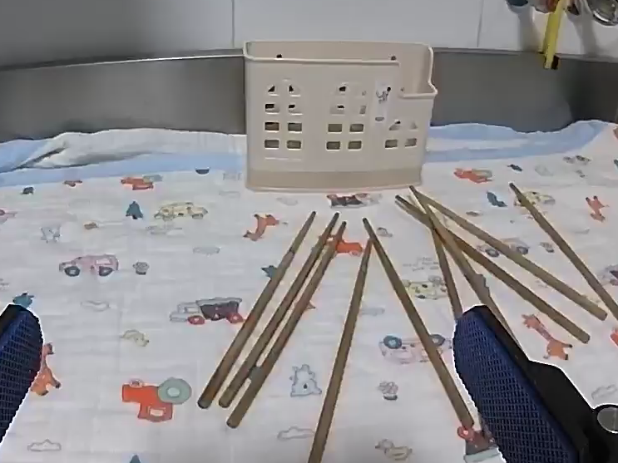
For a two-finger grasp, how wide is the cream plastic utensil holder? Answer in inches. 7.4 inches
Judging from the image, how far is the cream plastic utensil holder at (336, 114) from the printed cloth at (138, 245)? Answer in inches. 8.8 inches
